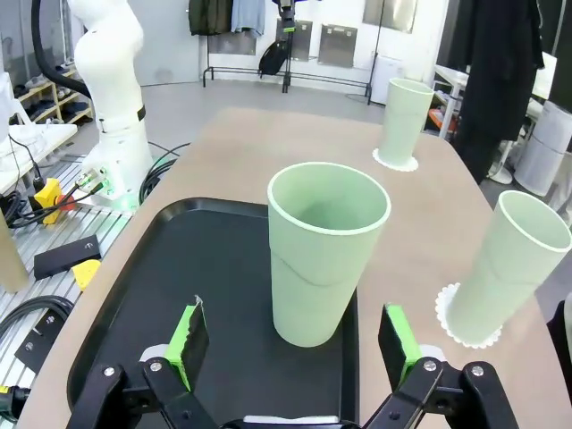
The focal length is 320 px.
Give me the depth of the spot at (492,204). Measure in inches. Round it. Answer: 86 in
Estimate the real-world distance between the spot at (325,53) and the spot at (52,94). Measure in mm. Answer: 3053 mm
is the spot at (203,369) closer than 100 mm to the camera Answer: no
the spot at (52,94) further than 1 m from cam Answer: yes
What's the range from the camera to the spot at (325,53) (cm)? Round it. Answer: 355 cm
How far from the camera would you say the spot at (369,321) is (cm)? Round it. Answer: 33 cm
